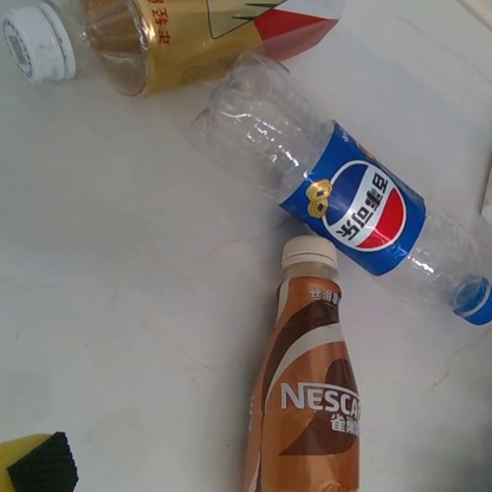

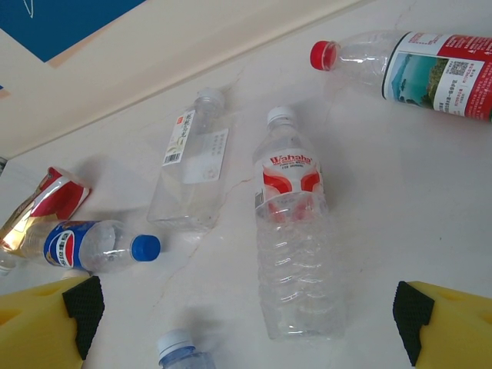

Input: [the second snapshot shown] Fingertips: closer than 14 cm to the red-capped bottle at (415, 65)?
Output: No.
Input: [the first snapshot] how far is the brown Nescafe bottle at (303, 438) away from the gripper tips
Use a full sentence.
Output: The distance separating the brown Nescafe bottle at (303, 438) from the fingertips is 11.7 cm.
